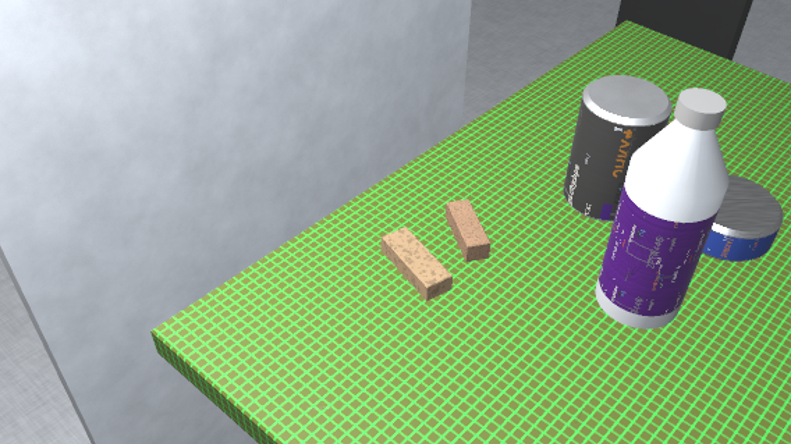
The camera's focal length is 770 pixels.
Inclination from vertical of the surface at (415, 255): 90 degrees
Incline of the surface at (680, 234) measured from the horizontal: 90 degrees
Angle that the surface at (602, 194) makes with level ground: 90 degrees
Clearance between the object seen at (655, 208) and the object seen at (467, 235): 9.1 centimeters
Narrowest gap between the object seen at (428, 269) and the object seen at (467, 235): 2.8 centimeters
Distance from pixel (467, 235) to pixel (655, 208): 17.1 centimeters
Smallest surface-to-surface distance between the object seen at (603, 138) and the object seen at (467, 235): 9.3 centimeters
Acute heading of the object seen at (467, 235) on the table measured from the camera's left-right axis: 76 degrees
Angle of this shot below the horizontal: 42 degrees
